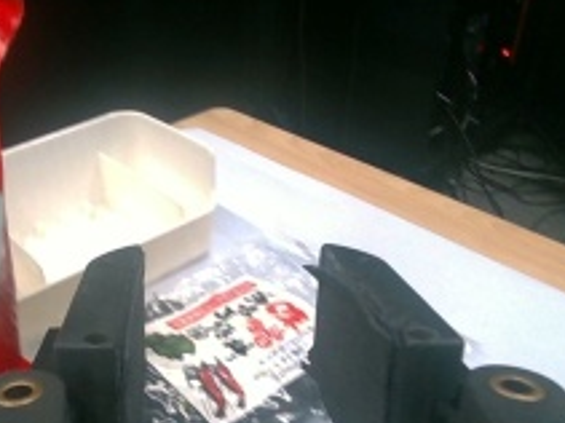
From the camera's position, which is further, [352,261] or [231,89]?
[231,89]

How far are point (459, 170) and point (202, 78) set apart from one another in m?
0.90

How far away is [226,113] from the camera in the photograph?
0.81 m

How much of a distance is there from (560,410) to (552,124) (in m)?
2.09

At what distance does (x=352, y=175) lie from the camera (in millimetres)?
661

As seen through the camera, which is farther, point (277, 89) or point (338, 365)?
point (277, 89)

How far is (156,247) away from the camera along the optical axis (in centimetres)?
44.1

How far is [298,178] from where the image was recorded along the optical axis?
0.62m

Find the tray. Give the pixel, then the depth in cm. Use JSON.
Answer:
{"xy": [113, 196], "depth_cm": 52.4}

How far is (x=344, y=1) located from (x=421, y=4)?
21.1 cm

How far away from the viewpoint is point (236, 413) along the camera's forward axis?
1.088 feet

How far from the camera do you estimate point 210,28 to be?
4.942 feet

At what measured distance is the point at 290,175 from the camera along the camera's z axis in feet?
2.03

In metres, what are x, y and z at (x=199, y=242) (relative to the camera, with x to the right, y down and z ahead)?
(-0.070, 0.026, 0.482)

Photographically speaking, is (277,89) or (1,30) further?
(277,89)

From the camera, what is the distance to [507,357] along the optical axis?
415 mm

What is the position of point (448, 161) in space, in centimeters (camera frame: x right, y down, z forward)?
(51.7, -15.4, 198.9)

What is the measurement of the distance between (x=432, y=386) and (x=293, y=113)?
66.80 inches
